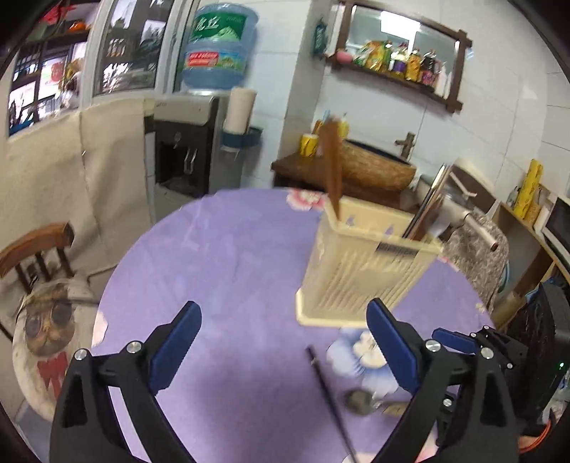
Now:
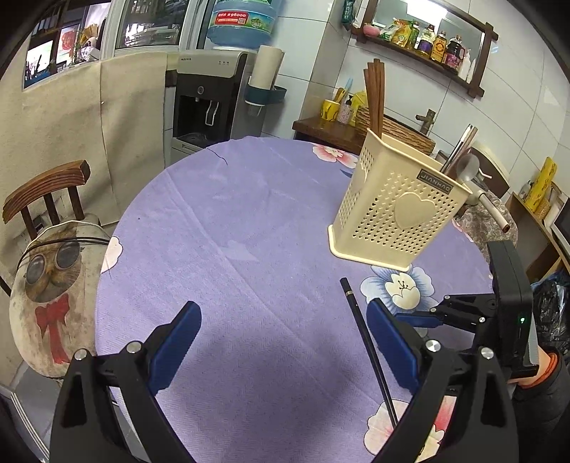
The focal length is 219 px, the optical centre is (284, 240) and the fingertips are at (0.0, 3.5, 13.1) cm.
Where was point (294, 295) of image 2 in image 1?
[259, 367]
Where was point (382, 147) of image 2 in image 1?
[334, 232]
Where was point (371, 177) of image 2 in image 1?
[326, 258]
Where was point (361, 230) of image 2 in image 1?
[323, 302]
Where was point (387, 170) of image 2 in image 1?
[341, 252]
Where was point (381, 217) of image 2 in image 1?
[341, 289]
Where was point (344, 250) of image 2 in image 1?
[311, 316]
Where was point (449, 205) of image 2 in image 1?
[415, 268]
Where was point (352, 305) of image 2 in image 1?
[316, 373]
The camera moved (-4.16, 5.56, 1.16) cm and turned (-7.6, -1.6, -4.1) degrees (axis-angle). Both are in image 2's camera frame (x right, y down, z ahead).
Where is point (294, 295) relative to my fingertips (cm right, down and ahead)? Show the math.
Same point in image 1: (259, 367)
Lens distortion: too large to triangulate
Depth ≈ 22.3 cm
Right of the camera = (x − centre x) × depth / focal length = (294 − 284) × 22.3 / 219 = 1.0 cm
Down from the camera = (y − centre y) × depth / focal length = (295 − 240) × 22.3 / 219 = 5.6 cm
From the fingertips = (right, down, depth) − fingertips = (1.0, 5.6, 22.3) − (0.0, 3.5, 13.1) = (1.0, 2.1, 9.2) cm
Between the fingers? no
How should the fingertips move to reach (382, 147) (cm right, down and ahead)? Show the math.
Same point in image 1: (334, 232)
Lens distortion: too large to triangulate
Depth ≈ 17.9 cm
Right of the camera ≈ 9.3 cm
Down from the camera ≈ -8.8 cm
From the fingertips = (right, down, depth) − fingertips = (9.3, -8.8, 17.9) − (0.0, 3.5, 13.1) = (9.3, -12.3, 4.8) cm
Between the fingers? no
